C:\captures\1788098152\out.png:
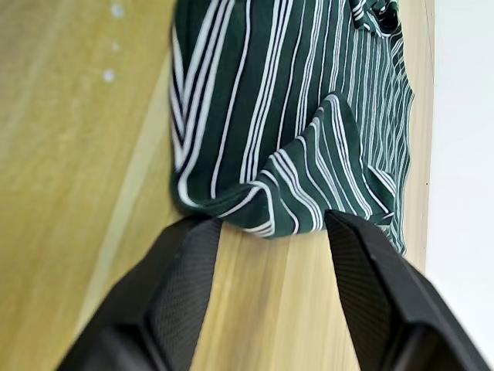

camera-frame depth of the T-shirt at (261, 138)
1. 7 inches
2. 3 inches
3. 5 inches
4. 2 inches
3
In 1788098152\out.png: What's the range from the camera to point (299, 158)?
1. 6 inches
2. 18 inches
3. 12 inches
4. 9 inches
1
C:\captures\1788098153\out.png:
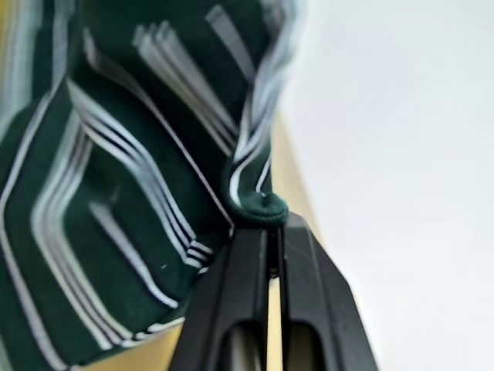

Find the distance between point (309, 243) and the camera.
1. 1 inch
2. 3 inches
2
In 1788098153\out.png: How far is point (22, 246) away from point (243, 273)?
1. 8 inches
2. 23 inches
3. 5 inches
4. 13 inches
3
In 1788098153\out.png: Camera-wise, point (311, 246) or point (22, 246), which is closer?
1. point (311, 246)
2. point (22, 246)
1
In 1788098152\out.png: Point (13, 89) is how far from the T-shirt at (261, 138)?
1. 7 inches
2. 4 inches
2
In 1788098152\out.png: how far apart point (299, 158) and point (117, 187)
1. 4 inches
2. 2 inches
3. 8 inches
1
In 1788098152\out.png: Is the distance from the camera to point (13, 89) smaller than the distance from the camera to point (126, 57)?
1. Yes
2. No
1
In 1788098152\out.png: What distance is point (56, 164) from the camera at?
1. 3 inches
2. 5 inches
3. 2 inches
1
